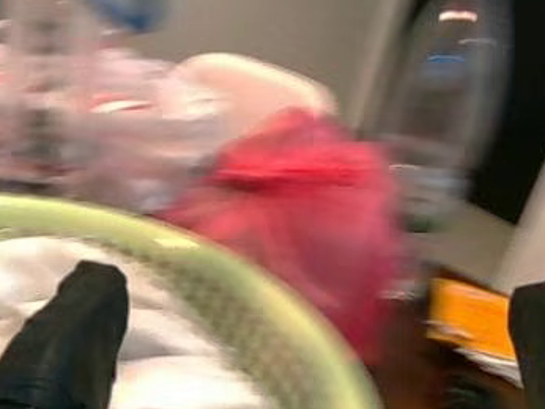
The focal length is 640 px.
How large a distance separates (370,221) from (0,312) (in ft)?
0.68

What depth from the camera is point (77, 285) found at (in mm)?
98

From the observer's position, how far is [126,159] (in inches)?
21.23

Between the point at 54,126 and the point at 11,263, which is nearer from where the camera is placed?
the point at 11,263

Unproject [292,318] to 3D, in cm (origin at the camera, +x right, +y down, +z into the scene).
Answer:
(0.9, 5.1, 28.1)

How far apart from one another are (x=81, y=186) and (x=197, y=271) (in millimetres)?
240

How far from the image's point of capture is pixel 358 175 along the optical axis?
38.2 centimetres

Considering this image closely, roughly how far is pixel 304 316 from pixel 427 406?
138mm

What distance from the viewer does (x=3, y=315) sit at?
0.816 feet

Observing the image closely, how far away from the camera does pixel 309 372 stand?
0.853 ft

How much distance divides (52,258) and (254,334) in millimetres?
97

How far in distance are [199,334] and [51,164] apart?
0.27 meters

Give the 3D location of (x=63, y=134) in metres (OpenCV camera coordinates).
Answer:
(-0.161, -0.053, 0.491)

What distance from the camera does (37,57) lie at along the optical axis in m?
0.46

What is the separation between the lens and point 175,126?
1.902 ft

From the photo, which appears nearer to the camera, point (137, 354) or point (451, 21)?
point (137, 354)

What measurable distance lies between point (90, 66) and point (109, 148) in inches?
2.81

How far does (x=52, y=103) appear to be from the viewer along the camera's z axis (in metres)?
0.48

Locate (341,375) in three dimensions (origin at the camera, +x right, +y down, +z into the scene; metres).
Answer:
(0.027, 0.068, 0.251)

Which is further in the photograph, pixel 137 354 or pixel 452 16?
pixel 452 16

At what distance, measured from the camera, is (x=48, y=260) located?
280mm
